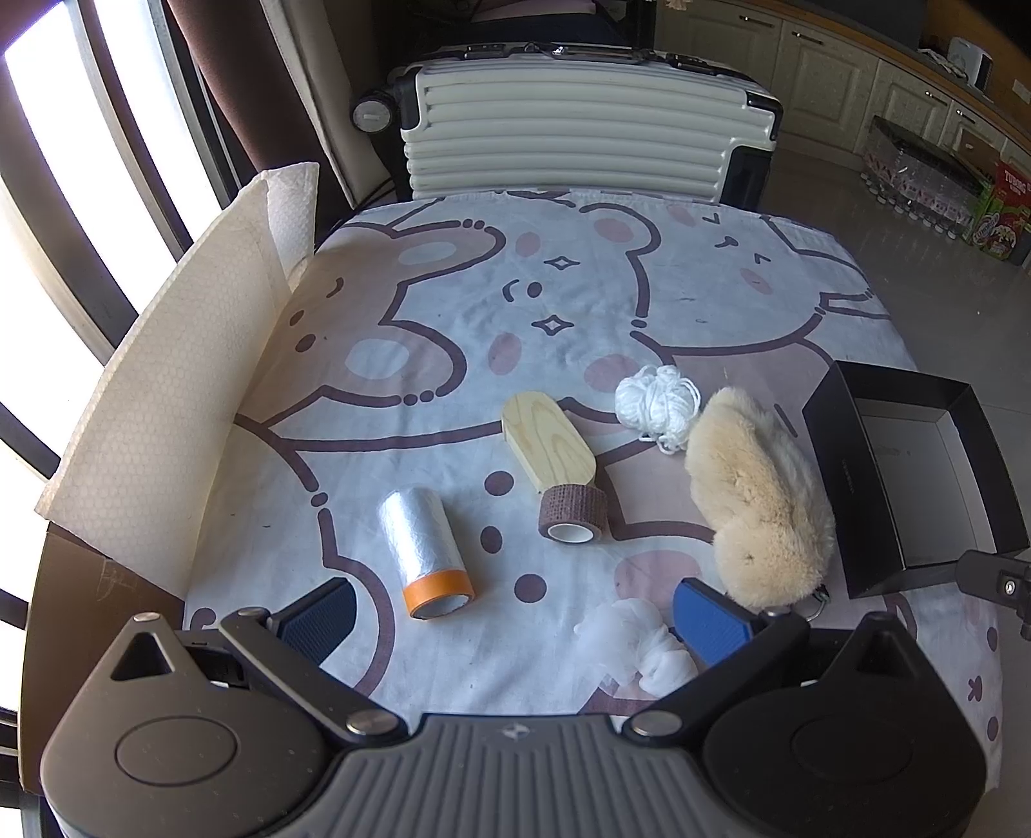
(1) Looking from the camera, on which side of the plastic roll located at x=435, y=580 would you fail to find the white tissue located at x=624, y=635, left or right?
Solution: left
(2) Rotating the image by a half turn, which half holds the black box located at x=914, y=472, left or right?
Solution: left
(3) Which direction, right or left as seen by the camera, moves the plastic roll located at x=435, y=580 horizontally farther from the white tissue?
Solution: left
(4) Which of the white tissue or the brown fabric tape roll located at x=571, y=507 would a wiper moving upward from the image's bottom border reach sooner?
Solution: the white tissue
